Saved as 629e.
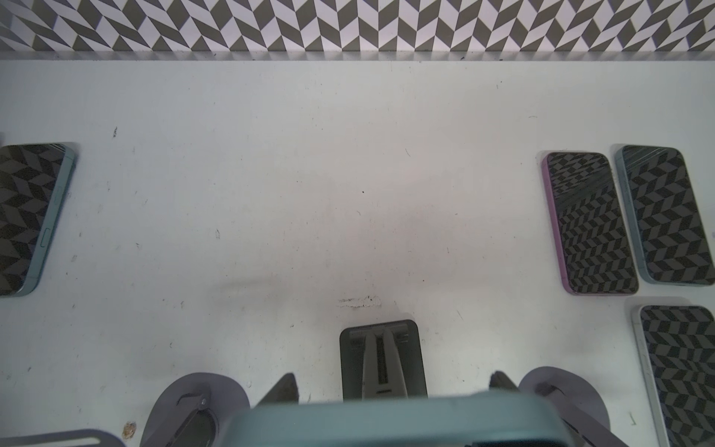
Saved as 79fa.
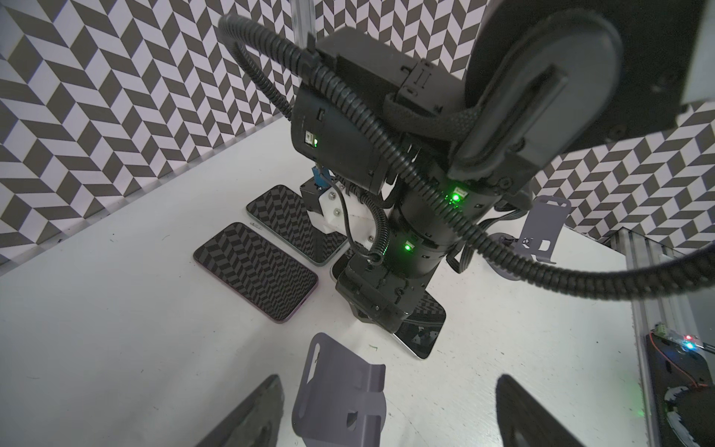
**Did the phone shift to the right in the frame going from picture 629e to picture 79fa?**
No.

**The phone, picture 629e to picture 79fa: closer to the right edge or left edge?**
Left edge.

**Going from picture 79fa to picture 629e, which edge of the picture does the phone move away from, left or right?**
Left.

